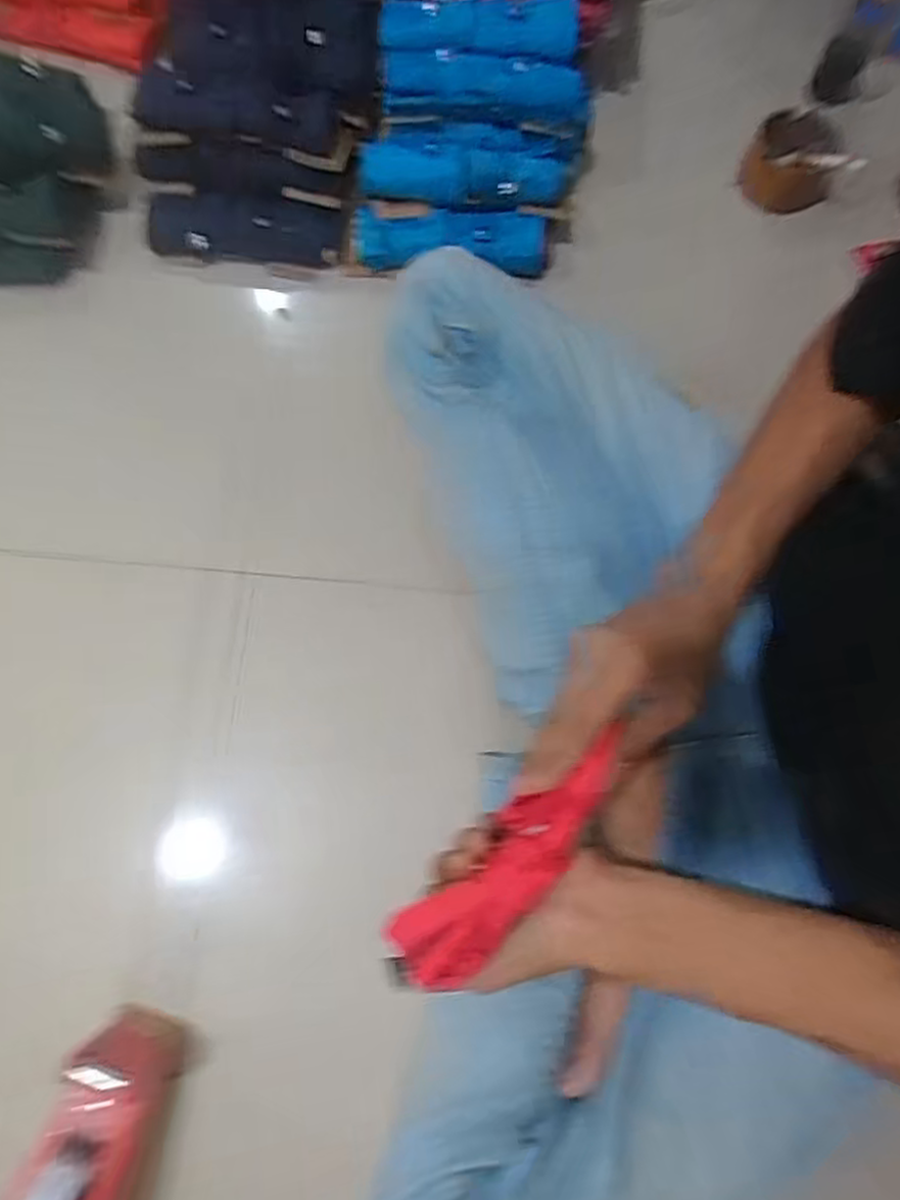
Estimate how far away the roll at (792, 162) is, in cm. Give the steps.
Opposite edges: (746, 201), (833, 124)
Real span ≈ 11.8 cm
Apparent span = √((833 - 746)² + (201 - 124)²) = 116 px
Focal length ≈ 710 px
Depth = focal length · real span / apparent span = 710 · 11.8 / 116 = 72.2 cm
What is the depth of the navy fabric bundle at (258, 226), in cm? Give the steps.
Opposite edges: (146, 222), (345, 238)
Real span ≈ 19.0 cm
Apparent span = √((345 - 146)² + (238 - 222)²) = 200 px
Depth = focal length · real span / apparent span = 710 · 19.0 / 200 = 67.5 cm
